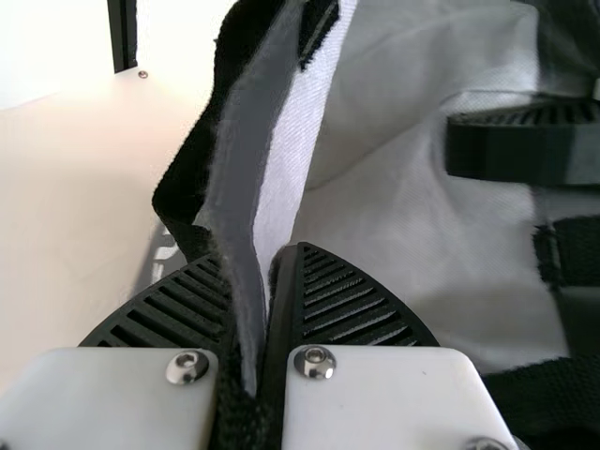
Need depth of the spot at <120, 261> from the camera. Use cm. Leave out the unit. 45.9
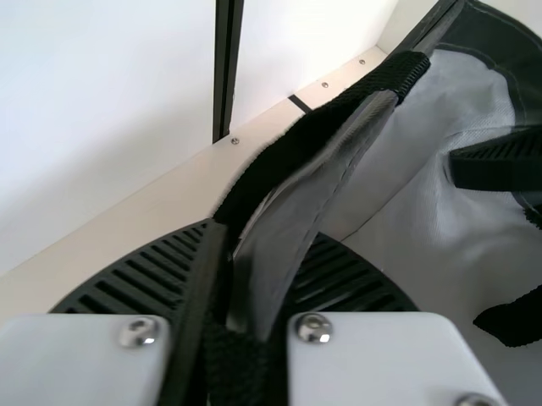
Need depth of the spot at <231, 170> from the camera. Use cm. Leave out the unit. 56.0
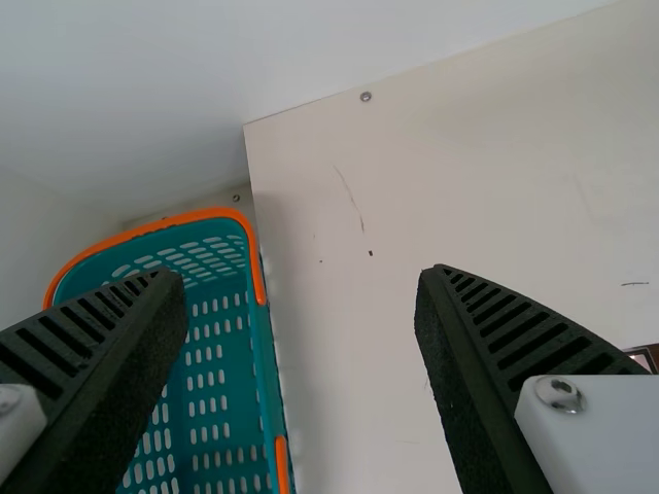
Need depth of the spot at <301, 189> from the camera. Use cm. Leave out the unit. 49.9
